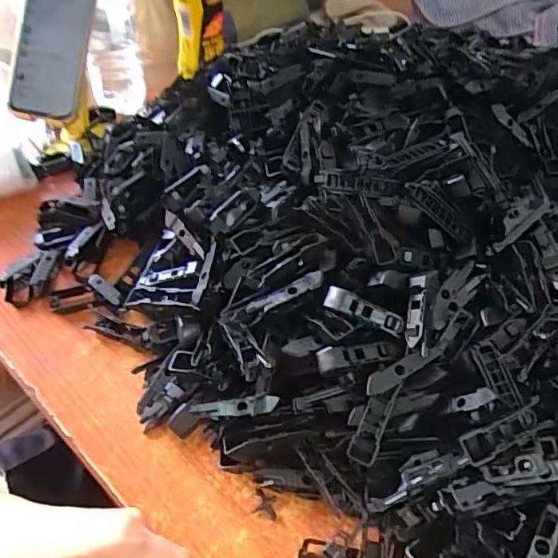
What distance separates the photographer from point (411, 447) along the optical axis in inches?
14.15

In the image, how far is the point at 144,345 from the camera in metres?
0.443

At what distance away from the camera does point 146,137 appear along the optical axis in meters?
0.537

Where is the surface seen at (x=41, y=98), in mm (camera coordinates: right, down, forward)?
(-264, -200, 553)

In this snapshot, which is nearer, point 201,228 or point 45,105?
point 201,228

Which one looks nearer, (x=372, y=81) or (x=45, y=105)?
(x=372, y=81)

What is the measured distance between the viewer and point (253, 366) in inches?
14.12

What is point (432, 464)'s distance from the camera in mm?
343

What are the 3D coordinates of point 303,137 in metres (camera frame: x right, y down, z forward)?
(0.021, -0.124, 0.441)

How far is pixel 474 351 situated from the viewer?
372 millimetres

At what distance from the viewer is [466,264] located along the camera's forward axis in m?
0.403

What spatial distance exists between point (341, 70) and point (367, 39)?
0.234 ft

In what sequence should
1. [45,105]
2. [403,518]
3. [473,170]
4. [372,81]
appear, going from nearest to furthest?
[403,518]
[473,170]
[372,81]
[45,105]

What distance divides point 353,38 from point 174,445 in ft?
1.436

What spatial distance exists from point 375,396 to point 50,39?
19.60 inches

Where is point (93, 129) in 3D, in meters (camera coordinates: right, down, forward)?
(-0.233, -0.188, 0.627)

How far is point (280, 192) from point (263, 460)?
0.720 feet

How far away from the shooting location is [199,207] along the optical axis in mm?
456

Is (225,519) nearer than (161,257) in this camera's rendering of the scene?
Yes

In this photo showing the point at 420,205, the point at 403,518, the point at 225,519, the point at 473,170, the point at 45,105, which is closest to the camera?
the point at 403,518

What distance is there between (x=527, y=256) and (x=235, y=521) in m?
0.303

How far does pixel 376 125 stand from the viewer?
472mm

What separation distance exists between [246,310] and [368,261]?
0.330 ft
